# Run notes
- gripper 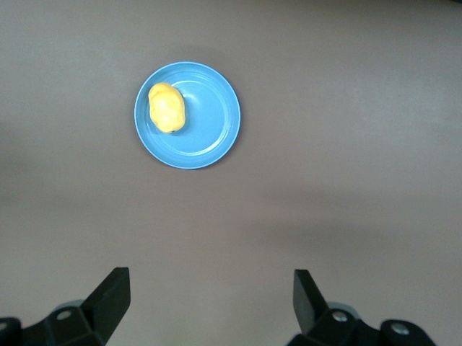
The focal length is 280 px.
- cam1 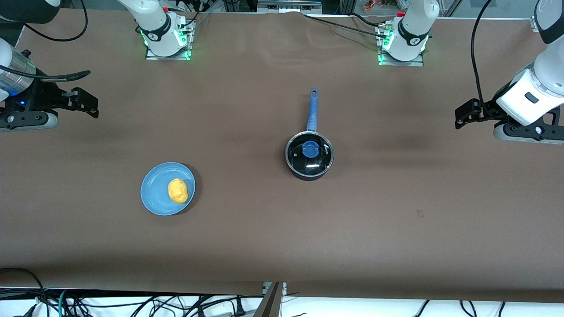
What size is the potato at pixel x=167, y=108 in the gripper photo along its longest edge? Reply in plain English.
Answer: The physical length of the potato at pixel x=167, y=108 in the gripper photo comes to roughly 0.092 m.
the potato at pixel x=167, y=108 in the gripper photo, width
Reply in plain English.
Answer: Edge to edge, the potato at pixel x=167, y=108 in the gripper photo spans 0.063 m.
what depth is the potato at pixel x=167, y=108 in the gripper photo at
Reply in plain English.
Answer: The range from the camera to the potato at pixel x=167, y=108 in the gripper photo is 0.496 m.
